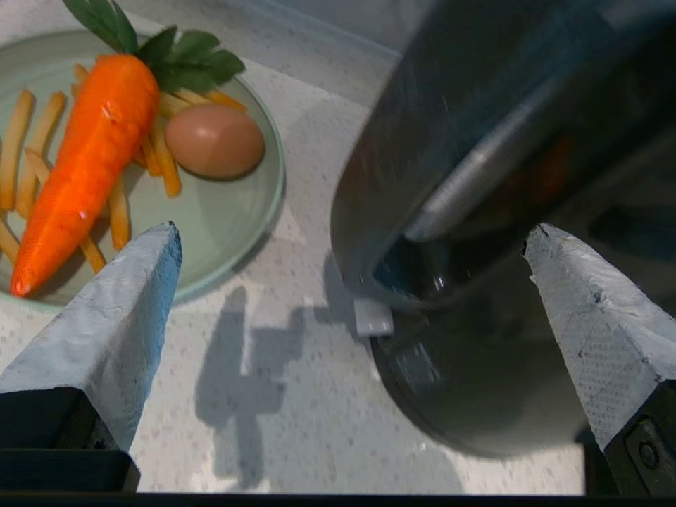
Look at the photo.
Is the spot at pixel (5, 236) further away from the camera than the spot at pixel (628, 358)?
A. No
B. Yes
B
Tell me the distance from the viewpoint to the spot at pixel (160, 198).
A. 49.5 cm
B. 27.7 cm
B
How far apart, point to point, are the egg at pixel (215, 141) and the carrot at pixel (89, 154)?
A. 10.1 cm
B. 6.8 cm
B
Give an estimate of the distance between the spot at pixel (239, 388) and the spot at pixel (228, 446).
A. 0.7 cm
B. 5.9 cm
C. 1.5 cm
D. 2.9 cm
D
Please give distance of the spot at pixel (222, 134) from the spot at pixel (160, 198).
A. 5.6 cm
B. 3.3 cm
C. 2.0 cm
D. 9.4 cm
A
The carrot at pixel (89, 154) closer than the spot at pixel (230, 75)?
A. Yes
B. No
A
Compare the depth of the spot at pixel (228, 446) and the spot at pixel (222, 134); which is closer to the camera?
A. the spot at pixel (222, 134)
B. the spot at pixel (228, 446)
B
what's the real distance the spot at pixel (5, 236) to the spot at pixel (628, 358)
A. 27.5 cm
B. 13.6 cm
A
